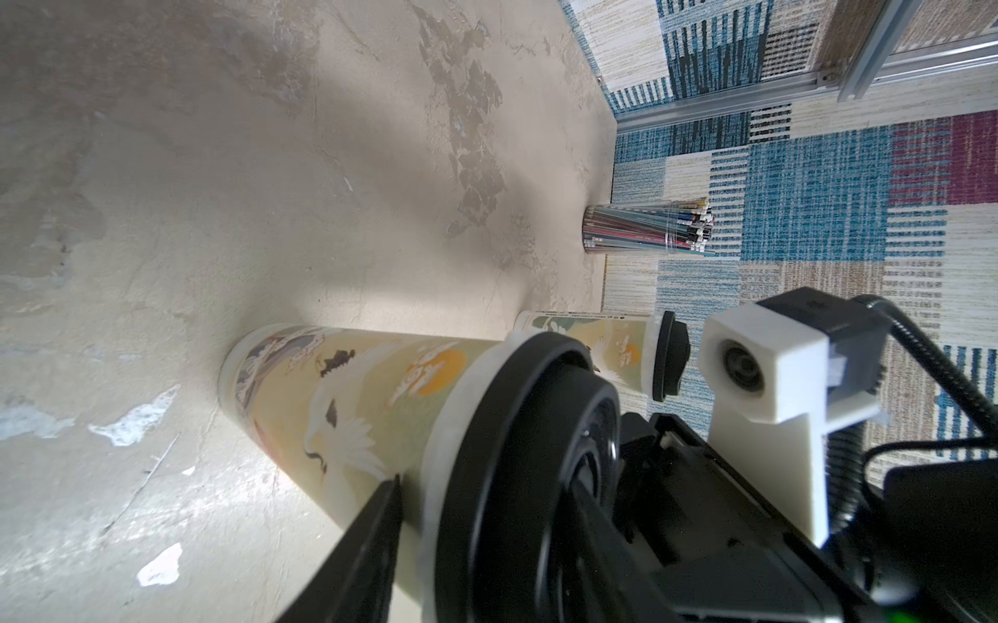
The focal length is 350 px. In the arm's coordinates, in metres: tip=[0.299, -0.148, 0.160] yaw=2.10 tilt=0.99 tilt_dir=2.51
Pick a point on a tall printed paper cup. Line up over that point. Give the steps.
Tall printed paper cup: pixel (338, 398)
Going straight down, the gripper lands at: (247, 383)
Gap right in the image ≈ -0.013 m, ignoring height (the point only appears right of the landing spot because of the viewpoint)
Gap up in the image ≈ 0.020 m, ignoring height (the point only appears below the landing spot because of the viewpoint)
Image right, in the arm's axes = (cos(yaw), sin(yaw)) = (cos(2.10), sin(2.10)) = (-0.505, 0.863)
Image up, in the arm's axes = (-sin(yaw), cos(yaw)) = (-0.863, -0.505)
Move = gap right * image right + gap up * image up = -0.013 * (-0.505, 0.863) + 0.020 * (-0.863, -0.505) = (-0.011, -0.021) m
Target = tip + move = (0.299, -0.148) + (-0.011, -0.021) = (0.288, -0.169) m
Distance to move = sqrt((-0.011)^2 + (-0.021)^2) = 0.024 m
Lined up to begin with (within 0.02 m)? 0.024 >= 0.02, so no
